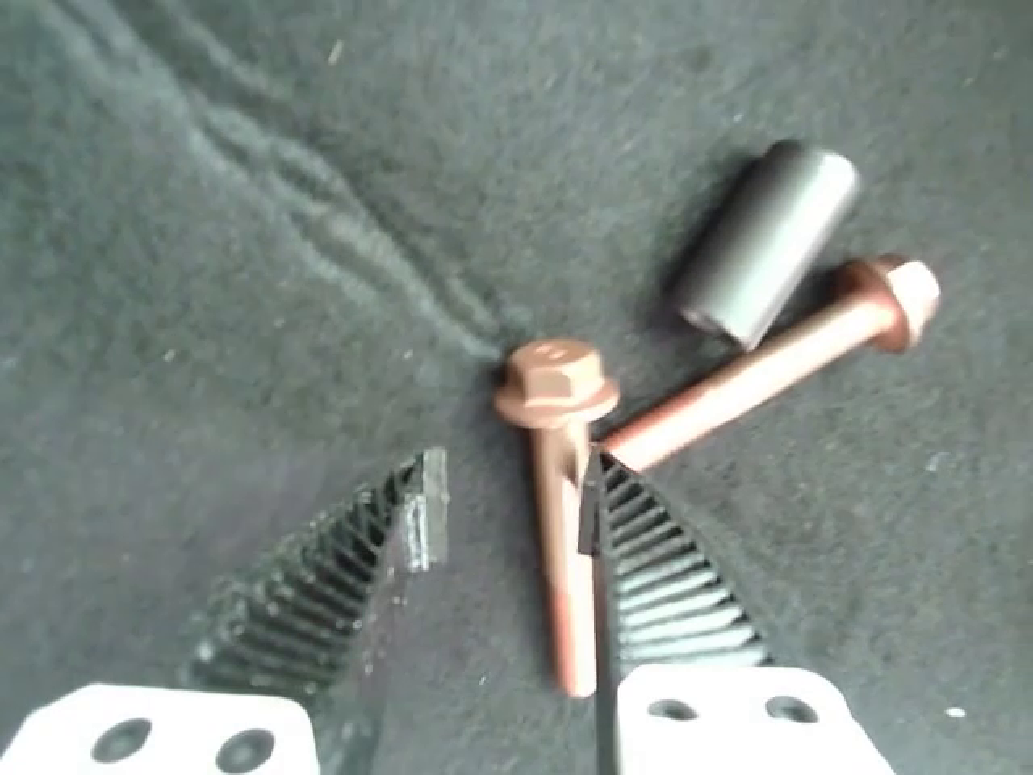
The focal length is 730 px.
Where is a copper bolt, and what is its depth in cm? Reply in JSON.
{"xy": [891, 291], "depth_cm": 13.6}
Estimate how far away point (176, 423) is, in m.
0.118
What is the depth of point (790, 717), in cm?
7.6
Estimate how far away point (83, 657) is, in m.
0.122
